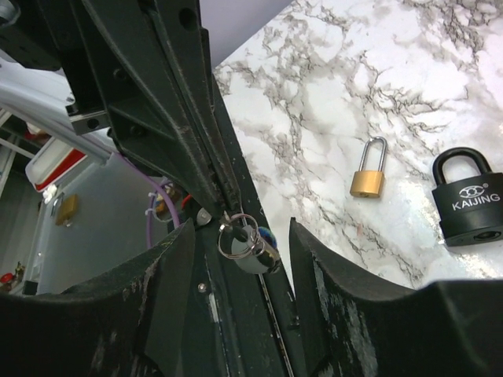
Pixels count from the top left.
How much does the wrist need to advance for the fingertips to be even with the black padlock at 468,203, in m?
0.065
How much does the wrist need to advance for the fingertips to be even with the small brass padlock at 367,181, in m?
0.127
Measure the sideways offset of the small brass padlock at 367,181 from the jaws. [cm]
12.3 right
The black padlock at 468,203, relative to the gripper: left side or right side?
right
